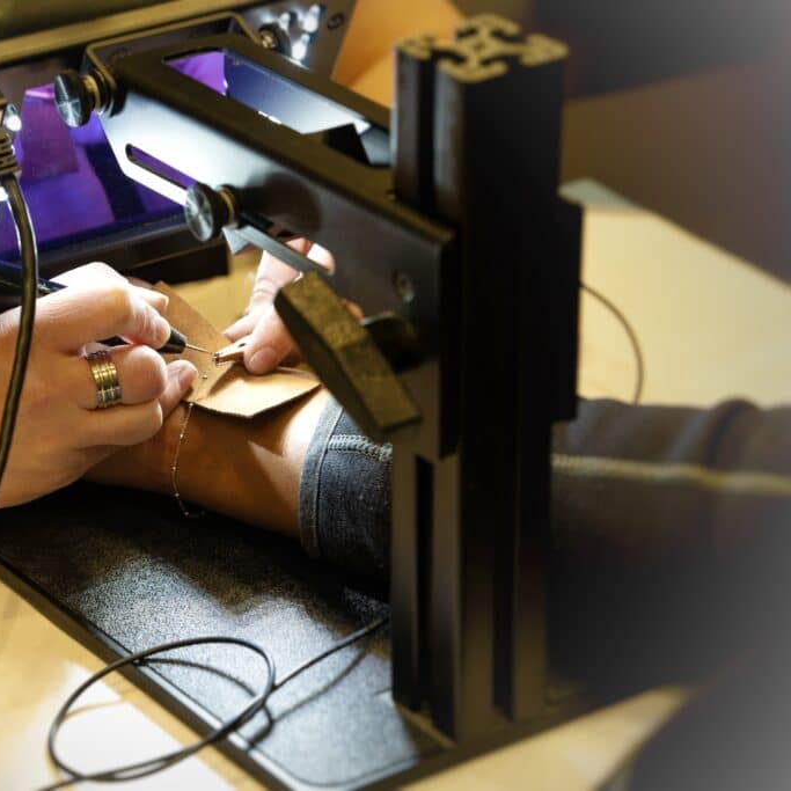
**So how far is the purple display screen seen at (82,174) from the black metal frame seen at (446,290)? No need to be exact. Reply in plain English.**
From the purple display screen seen at (82,174) to the black metal frame seen at (446,290) it is 26cm.

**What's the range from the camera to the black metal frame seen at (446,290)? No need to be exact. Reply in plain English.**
The black metal frame seen at (446,290) lies at roughly 56cm from the camera.

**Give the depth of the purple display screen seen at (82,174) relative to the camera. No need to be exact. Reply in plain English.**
Measured from the camera, the purple display screen seen at (82,174) is 78cm away.

